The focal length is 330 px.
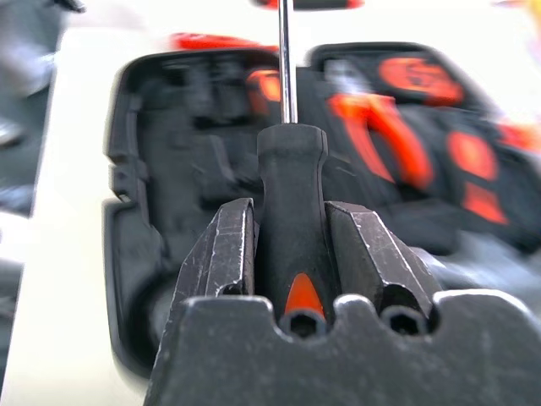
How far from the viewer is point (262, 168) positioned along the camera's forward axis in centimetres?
10.0

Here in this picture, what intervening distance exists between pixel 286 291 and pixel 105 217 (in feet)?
0.494

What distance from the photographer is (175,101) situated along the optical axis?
0.272 m

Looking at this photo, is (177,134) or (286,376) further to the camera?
(177,134)

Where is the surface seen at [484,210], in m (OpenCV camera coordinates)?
(0.146, 0.006, 0.219)

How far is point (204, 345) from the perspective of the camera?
0.045 metres

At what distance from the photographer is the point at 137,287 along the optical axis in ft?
0.603

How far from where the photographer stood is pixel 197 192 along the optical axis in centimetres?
22.3

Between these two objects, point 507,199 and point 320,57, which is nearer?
point 507,199

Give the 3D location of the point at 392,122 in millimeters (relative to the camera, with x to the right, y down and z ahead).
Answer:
(99, -61, 258)

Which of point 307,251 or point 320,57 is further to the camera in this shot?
point 320,57

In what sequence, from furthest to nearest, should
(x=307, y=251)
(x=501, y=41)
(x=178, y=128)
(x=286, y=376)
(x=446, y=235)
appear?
1. (x=501, y=41)
2. (x=178, y=128)
3. (x=446, y=235)
4. (x=307, y=251)
5. (x=286, y=376)

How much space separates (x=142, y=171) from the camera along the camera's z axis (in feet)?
0.723

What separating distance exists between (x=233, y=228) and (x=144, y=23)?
35.6 centimetres

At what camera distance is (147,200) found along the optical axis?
218 mm

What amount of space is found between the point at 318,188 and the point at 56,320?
6.91 inches

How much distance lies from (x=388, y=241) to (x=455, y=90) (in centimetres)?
27.8

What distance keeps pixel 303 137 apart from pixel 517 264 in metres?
0.185

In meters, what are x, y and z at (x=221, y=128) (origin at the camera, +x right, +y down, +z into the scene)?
(-0.033, -0.055, 0.256)

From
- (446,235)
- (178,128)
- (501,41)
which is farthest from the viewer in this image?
(501,41)

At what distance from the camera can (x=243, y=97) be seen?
27.2cm

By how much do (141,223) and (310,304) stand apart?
5.86 inches

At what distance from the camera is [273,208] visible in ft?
0.300
